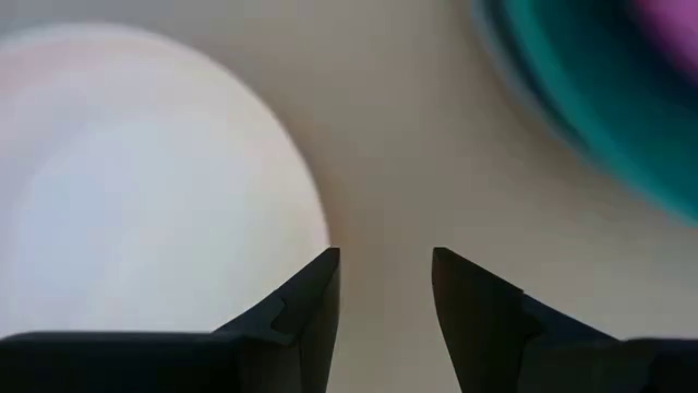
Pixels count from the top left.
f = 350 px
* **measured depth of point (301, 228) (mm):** 161
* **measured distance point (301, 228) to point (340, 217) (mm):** 19
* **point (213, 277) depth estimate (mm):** 161
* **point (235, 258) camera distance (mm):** 162
